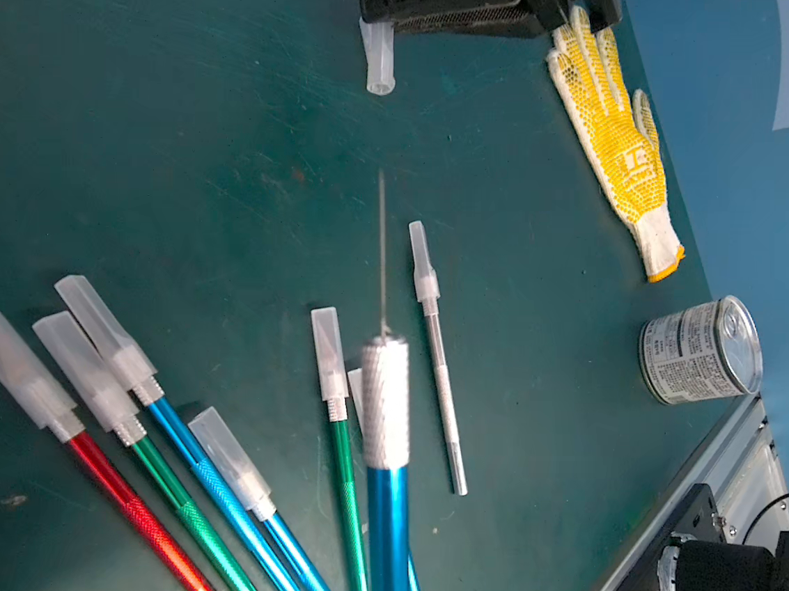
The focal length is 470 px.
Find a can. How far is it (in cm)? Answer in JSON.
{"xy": [699, 351], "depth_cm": 35.9}
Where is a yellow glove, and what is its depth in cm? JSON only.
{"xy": [613, 132], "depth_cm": 39.4}
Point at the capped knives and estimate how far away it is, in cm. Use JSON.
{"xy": [220, 491], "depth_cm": 17.9}
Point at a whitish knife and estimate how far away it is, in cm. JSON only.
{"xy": [445, 392], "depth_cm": 25.4}
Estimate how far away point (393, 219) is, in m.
0.252
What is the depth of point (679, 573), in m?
0.345
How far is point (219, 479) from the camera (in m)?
0.181
